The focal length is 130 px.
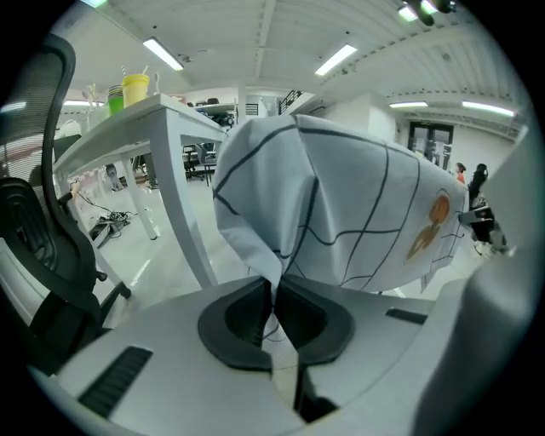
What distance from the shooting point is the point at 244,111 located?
3.248 metres

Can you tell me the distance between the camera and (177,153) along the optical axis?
238mm

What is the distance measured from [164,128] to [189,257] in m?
0.336

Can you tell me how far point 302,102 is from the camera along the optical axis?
14.333ft

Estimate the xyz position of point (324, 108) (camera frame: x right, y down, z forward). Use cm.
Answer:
(247.6, -481.0, 465.4)

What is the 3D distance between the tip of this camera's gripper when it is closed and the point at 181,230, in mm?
296

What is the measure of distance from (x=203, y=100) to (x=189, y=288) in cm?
439.7

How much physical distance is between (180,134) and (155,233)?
1150mm

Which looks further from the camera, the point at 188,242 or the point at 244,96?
the point at 244,96

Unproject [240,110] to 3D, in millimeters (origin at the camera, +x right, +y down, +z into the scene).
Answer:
(-903, -3114, 3208)

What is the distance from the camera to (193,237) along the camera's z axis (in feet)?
1.033

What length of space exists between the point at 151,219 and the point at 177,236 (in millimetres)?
1503

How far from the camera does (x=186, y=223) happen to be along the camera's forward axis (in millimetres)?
284

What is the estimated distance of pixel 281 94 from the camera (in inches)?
282.61

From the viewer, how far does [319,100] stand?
4130mm

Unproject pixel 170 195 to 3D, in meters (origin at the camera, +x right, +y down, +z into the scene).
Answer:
(-0.228, -0.042, 0.250)

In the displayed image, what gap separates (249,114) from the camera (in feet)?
26.309

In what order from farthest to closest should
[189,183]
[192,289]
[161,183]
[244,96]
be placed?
[244,96] → [189,183] → [192,289] → [161,183]

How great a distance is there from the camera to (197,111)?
279.4cm

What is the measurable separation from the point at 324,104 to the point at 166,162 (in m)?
6.814

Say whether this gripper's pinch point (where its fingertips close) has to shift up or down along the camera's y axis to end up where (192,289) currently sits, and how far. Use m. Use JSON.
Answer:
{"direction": "down", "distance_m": 0.376}

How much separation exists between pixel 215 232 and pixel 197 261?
0.781 metres

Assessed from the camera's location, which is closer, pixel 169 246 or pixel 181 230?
pixel 181 230

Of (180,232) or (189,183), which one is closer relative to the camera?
(180,232)

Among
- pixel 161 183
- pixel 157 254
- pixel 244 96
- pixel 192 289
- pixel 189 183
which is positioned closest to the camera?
pixel 161 183

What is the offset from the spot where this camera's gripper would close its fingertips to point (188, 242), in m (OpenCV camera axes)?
(-0.228, 0.024, 0.198)
